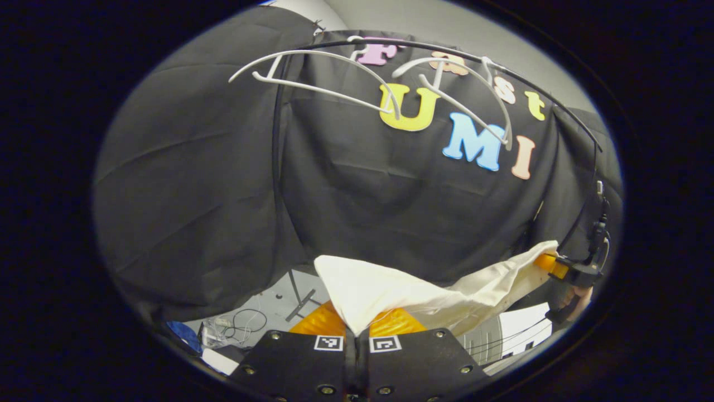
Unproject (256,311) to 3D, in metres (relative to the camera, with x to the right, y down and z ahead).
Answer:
(-0.824, 0.994, 1.016)

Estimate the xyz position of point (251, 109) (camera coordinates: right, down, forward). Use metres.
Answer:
(-0.525, -0.529, 0.645)

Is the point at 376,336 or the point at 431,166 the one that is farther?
the point at 431,166

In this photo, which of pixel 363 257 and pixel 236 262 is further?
pixel 363 257

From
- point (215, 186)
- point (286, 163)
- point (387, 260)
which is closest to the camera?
point (215, 186)

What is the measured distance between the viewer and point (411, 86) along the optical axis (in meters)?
0.763

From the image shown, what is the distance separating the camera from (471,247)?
1.030 metres

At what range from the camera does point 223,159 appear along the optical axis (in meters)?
0.618

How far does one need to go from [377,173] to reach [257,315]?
4.962 ft

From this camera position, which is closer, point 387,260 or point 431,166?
point 431,166

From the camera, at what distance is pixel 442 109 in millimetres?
764

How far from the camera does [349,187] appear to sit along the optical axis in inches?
39.85

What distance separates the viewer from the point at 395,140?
0.862 meters

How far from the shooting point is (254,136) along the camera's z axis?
733 mm

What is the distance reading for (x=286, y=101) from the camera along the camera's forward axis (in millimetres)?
832

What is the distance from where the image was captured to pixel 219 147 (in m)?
0.571

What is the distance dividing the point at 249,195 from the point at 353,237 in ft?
2.333

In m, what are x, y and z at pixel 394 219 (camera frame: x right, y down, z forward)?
(0.222, 0.106, 1.044)

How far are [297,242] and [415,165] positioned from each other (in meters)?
1.047

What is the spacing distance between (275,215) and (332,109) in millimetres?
803

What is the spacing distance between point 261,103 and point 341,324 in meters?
1.028

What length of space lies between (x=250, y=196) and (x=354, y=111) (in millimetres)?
767

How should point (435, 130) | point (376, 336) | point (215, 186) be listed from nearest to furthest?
point (376, 336) → point (215, 186) → point (435, 130)
